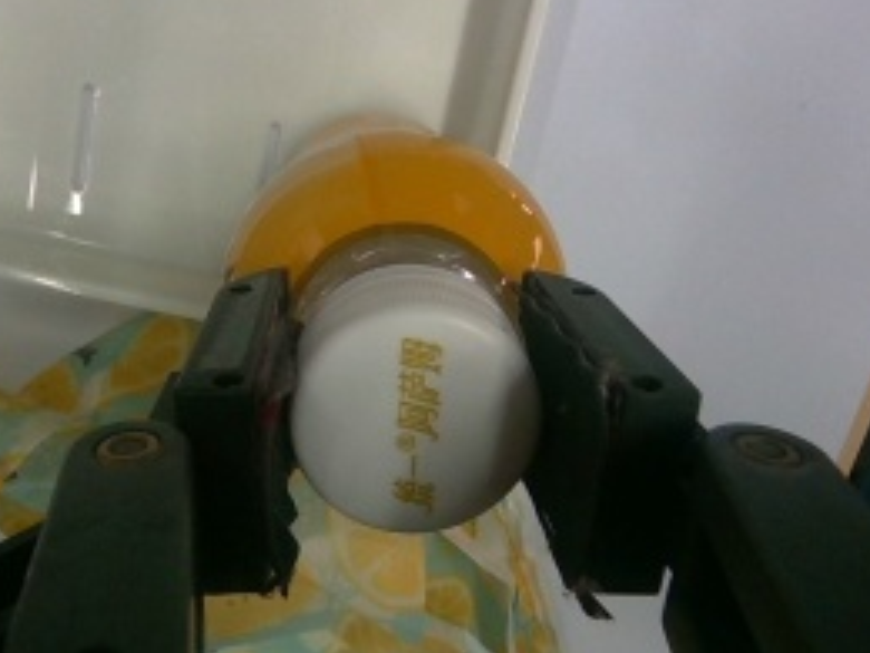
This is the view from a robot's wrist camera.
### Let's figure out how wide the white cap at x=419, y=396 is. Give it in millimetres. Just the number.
29

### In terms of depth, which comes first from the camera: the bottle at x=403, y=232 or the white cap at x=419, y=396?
white cap

